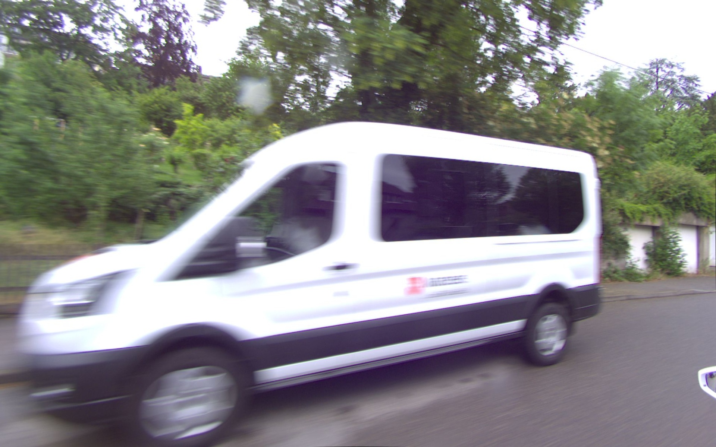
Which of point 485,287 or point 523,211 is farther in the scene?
point 523,211

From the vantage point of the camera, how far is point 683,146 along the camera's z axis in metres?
21.1

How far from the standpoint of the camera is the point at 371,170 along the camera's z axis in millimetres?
3111

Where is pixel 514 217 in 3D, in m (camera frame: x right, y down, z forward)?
(1.62, -0.09, 3.87)

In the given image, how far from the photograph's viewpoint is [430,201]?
11.1ft

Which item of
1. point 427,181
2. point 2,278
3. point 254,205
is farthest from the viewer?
point 2,278

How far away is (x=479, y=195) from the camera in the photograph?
3.63 m

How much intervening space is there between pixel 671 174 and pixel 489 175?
1688cm

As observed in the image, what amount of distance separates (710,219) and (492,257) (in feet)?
72.8

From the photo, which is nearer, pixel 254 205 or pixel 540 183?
pixel 254 205

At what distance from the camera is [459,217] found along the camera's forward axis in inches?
141

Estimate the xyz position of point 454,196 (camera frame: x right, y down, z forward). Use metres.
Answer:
(0.90, -0.27, 3.51)

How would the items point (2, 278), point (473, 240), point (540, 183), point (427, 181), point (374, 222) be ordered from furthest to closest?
point (2, 278)
point (540, 183)
point (473, 240)
point (427, 181)
point (374, 222)

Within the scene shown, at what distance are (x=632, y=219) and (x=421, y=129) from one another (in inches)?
597

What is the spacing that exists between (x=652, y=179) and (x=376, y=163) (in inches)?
696

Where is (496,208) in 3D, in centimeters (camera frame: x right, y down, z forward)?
(141, -18, 380)

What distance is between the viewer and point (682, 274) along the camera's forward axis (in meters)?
14.1

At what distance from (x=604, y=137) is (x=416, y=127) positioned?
9395 millimetres

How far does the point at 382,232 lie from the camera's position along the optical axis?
3.13 m

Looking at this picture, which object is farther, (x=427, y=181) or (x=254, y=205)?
(x=427, y=181)

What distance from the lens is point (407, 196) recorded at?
10.9 feet

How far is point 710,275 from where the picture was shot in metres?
14.1

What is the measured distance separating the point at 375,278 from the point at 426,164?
3.75 ft
